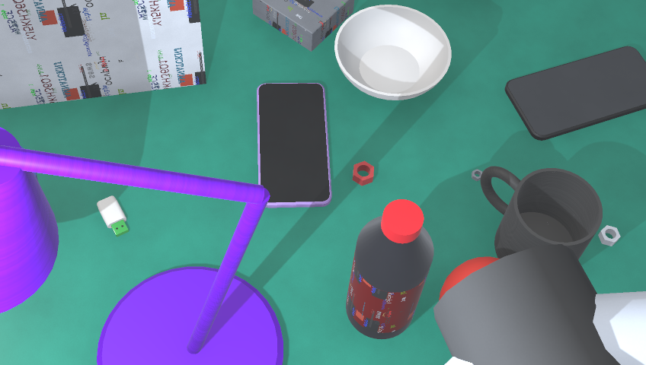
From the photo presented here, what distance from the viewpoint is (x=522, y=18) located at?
0.988 m

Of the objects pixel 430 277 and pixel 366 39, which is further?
pixel 366 39

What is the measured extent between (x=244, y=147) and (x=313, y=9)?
16.8 cm

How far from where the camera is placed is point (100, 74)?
0.877m

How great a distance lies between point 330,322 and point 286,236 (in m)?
0.092

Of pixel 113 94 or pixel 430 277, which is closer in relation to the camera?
pixel 430 277

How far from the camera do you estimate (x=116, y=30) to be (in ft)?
2.719

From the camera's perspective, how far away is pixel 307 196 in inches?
33.45

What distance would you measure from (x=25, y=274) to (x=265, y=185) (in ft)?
1.127

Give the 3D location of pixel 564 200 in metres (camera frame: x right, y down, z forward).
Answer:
(0.219, 0.016, 0.826)

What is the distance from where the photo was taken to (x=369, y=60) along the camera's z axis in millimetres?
942

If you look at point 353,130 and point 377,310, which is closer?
point 377,310

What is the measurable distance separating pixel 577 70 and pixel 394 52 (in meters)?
0.189

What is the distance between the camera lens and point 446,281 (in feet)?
2.521

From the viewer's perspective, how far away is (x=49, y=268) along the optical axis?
56.1 centimetres

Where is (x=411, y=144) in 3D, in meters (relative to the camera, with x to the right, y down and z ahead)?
(0.087, -0.038, 0.896)

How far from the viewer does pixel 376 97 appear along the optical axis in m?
0.923

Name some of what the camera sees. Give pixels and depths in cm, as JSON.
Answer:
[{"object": "bowl", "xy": [392, 52], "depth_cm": 95.0}, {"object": "mug", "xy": [544, 210], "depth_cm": 85.2}]
